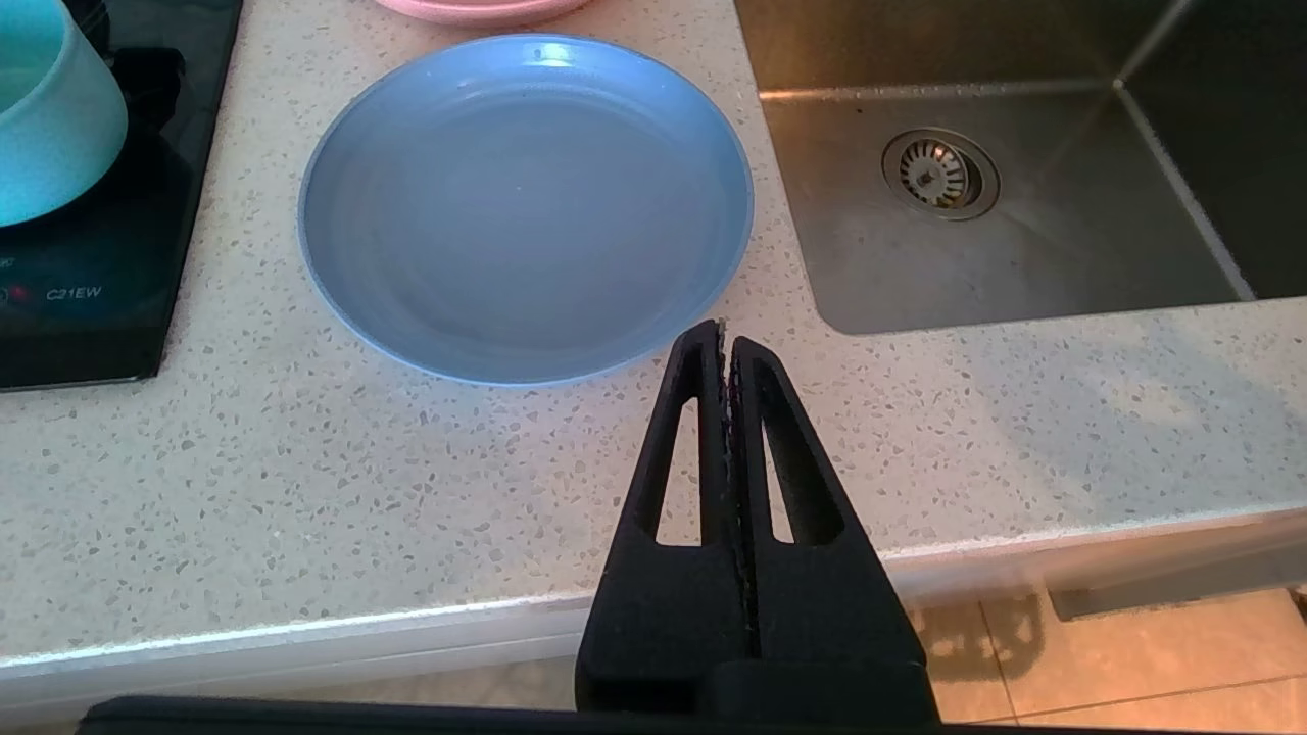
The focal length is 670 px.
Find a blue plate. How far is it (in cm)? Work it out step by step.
Position in the image: (526, 203)
Edge pixels: (297, 211), (753, 211)
Apparent size = 753 − 297 = 456 px
True size ≈ 19.1 cm
Depth = focal length × true size / apparent size = 670 × 19.1 / 456 = 28.1 cm
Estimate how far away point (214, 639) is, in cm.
22.3
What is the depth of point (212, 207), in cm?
29.4
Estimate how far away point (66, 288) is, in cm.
26.6
